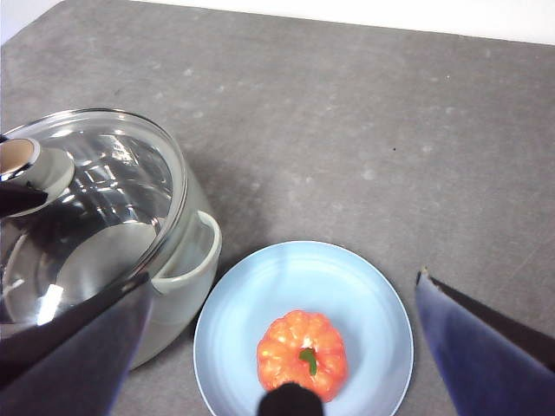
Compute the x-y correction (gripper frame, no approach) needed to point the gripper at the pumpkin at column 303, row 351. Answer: Right 0.015 metres, down 0.152 metres.
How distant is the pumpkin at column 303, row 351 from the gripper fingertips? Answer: 0.206 metres.
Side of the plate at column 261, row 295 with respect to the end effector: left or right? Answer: Left.
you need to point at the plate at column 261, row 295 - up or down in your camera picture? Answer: Down.
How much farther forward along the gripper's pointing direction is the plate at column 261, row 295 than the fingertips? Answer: 0.233 metres.
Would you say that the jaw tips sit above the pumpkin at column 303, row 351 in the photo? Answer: Yes.
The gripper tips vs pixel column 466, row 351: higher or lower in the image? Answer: Higher.
